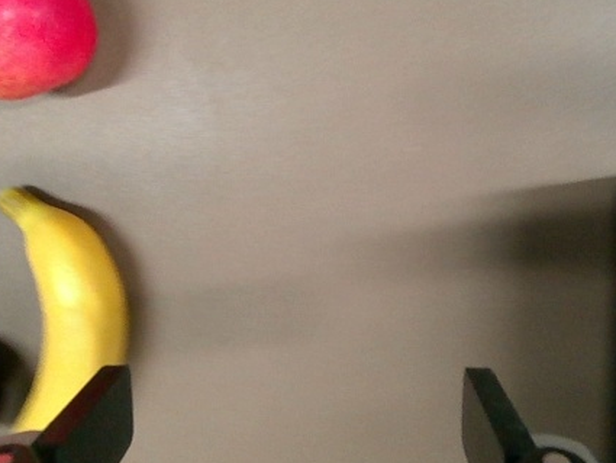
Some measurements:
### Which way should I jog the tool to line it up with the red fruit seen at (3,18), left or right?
Left.

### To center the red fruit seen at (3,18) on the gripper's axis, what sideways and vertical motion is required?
Left by 13.3 cm; up by 12.7 cm.

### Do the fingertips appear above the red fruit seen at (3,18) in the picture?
No.

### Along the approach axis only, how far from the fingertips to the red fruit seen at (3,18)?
Around 8.9 cm.

